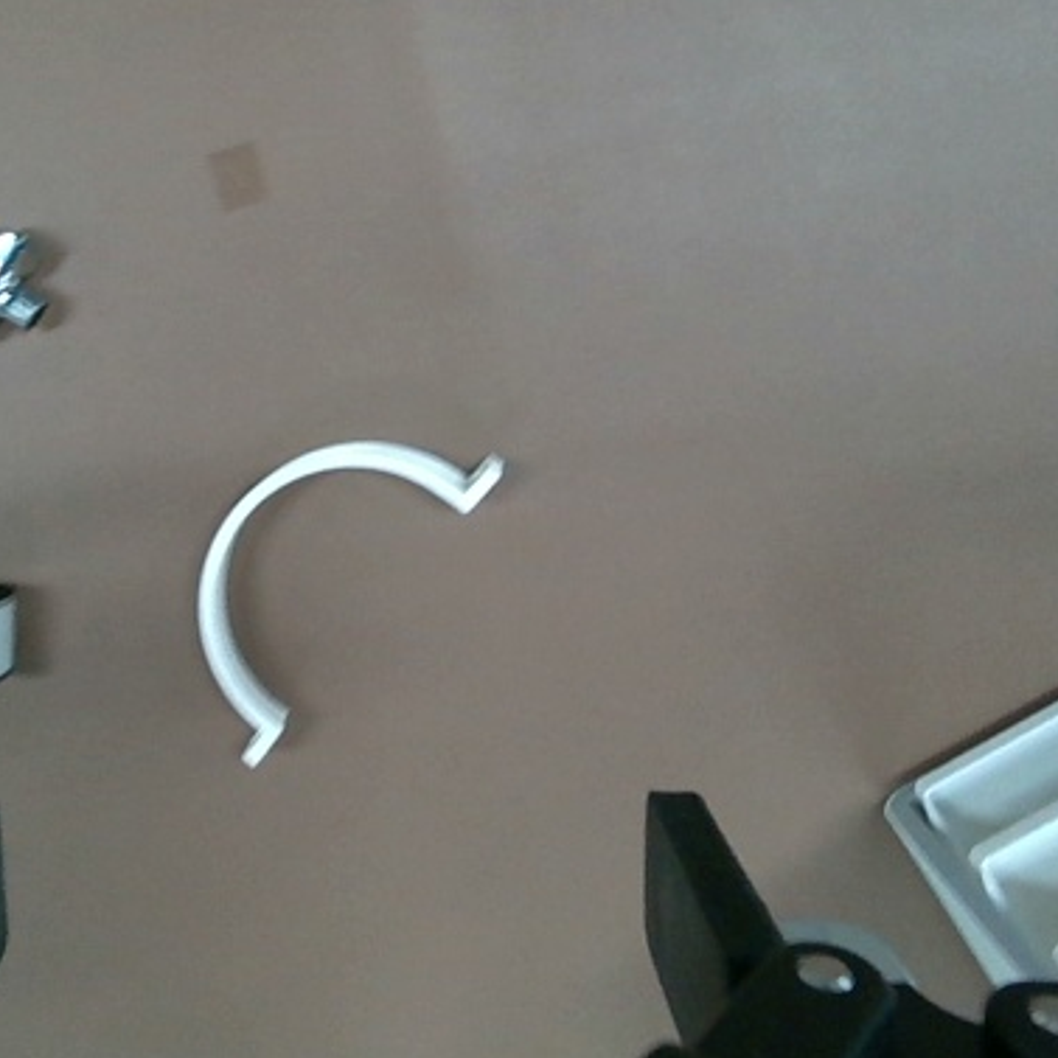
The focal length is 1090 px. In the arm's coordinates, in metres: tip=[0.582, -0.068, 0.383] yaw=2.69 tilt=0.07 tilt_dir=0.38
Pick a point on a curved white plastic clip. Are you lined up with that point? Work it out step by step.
Curved white plastic clip: pixel (430, 472)
Where the gripper would land: (414, 424)
Error right in the picture ≈ 0.008 m
Error up in the picture ≈ -0.023 m
Picture right, in the arm's axes = (cos(yaw), sin(yaw)) = (cos(2.69), sin(2.69)) = (-0.900, 0.436)
Picture up, in the arm's axes = (-sin(yaw), cos(yaw)) = (-0.436, -0.900)
Move = error right * picture right + error up * picture up = 0.008 * (-0.900, 0.436) + (-0.023) * (-0.436, -0.900) = (0.003, 0.024) m
New position = tip + move = (0.582, -0.068) + (0.003, 0.024) = (0.585, -0.044) m
Distance to move = sqrt(0.003^2 + 0.024^2) = 0.024 m
Lined up (within 0.02 m)? 0.024 >= 0.02, so no
